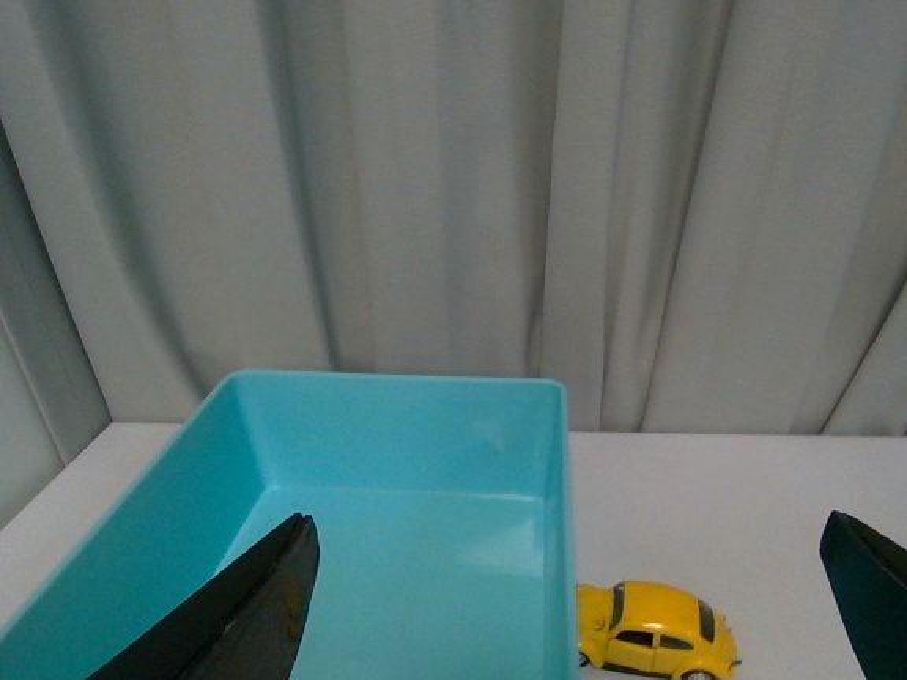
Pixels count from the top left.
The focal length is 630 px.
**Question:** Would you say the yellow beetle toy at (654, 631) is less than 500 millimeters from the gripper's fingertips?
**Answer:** yes

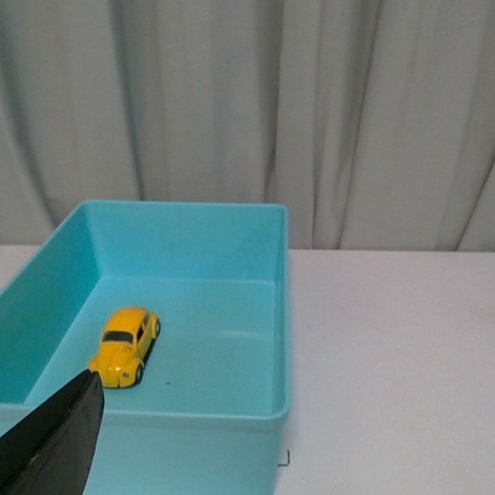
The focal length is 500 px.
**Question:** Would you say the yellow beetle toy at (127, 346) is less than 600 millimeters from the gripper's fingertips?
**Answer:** yes

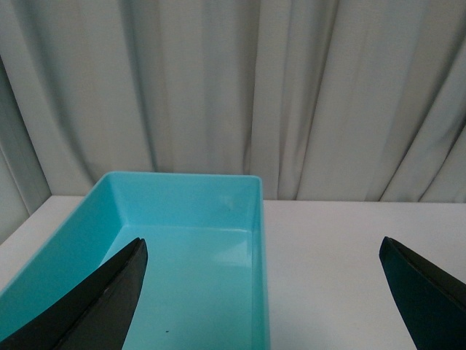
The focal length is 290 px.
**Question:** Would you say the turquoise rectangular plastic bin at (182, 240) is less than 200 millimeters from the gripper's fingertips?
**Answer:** no

